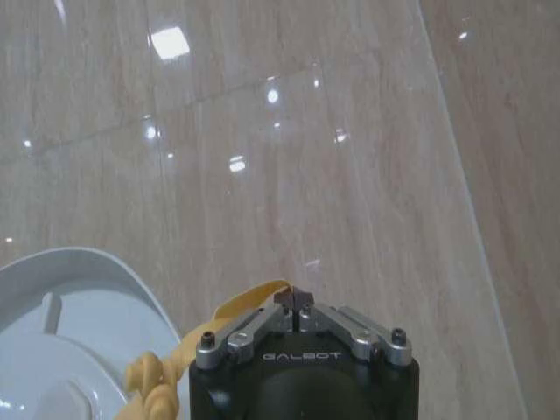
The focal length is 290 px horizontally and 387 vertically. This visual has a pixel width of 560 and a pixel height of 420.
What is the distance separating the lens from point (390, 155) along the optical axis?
0.444m

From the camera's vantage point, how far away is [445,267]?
404 mm

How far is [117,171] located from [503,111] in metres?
0.573

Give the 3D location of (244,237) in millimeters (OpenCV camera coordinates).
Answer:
(-61, 30, 449)

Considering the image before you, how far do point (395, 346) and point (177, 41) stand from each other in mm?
533

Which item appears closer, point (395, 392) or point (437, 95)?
point (395, 392)

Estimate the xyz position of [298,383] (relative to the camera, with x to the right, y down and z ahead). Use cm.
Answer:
(0.6, 4.9, 10.6)

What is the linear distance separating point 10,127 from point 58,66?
117 mm

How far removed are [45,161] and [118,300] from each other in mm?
390

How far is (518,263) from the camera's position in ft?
1.125

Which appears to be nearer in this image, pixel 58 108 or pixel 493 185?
pixel 493 185

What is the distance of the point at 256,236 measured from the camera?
1.466 feet

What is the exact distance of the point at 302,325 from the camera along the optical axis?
160mm

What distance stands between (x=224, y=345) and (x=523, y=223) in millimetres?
374

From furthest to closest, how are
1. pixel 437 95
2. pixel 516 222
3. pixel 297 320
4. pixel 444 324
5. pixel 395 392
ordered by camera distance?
pixel 437 95
pixel 444 324
pixel 516 222
pixel 297 320
pixel 395 392

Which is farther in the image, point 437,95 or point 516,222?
point 437,95

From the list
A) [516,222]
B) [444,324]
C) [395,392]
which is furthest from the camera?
[444,324]

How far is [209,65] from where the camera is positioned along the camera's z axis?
0.495 m

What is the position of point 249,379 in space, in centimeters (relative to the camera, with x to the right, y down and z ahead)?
(-1.3, 5.1, 11.2)

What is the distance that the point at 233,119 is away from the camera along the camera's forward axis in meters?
0.478

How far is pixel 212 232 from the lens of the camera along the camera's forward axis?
0.455 metres

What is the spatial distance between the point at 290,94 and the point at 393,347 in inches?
16.04

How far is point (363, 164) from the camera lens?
447 millimetres
